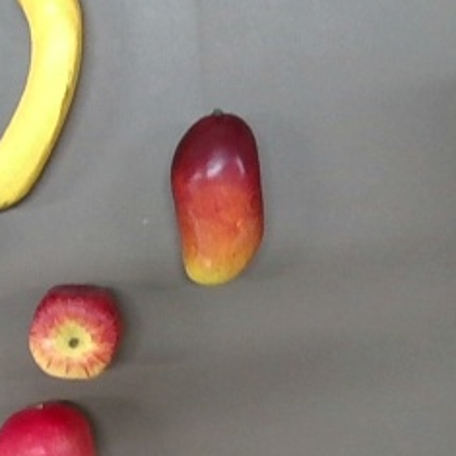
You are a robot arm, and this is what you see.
[INFO] the apple at (74,334) width across: 0.065m
[INFO] line length the banana at (35,74) to the apple at (74,334): 0.179m
